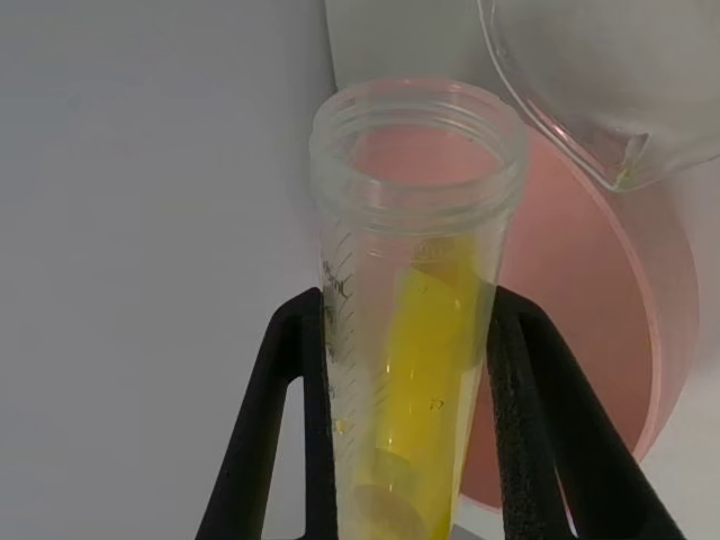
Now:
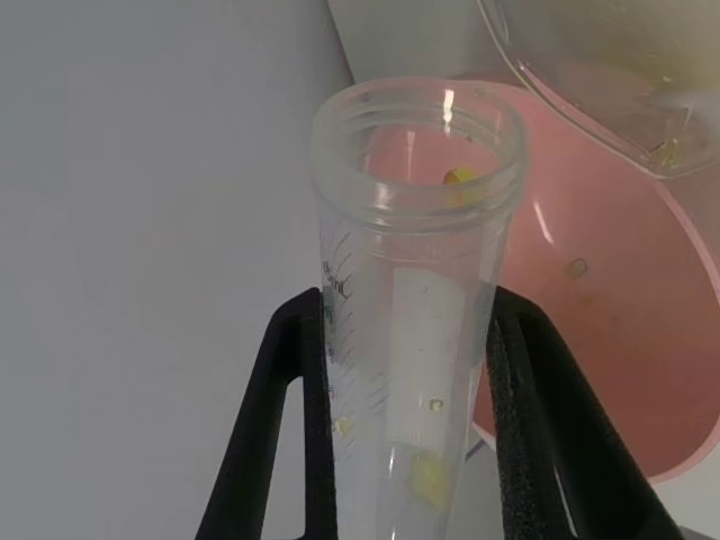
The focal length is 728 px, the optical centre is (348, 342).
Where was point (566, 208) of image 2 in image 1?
[519, 247]
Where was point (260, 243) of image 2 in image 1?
[220, 228]
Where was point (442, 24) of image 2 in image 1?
[434, 55]
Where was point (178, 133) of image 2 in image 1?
[162, 102]
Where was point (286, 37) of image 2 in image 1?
[284, 39]
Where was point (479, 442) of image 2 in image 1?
hidden
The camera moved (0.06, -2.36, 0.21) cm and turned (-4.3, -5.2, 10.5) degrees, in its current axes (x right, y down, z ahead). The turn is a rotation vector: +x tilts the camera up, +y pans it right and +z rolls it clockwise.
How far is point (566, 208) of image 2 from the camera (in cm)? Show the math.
In image 1: (519, 247)
Lens distortion: small
Corrected for the turn = (519, 247) rotated by (4.3, 5.2, -10.5) degrees = (567, 151)
Parallax in y = 151 − 208 = -57 px
Pixels from centre = 151 − 342 = -191 px
Depth = (focal length × move down − pixels from centre × move ahead) ÷ parallax = (728 × (-2.36) − (-191) × 0.21) ÷ (-57) = (-1718.08 − (-40.11)) ÷ (-57) = -1677.97 ÷ (-57) = 29.4 cm
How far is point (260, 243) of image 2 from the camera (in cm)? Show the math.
In image 1: (220, 228)
Lens distortion: small
Corrected for the turn = (220, 228) rotated by (4.3, 5.2, -10.5) degrees = (262, 193)
Parallax in y = 193 − 243 = -50 px
Pixels from centre = 193 − 342 = -149 px
Depth = (focal length × move down − pixels from centre × move ahead) ÷ parallax = (728 × (-2.36) − (-149) × 0.21) ÷ (-50) = (-1718.08 − (-31.29)) ÷ (-50) = -1686.79 ÷ (-50) = 33.7 cm
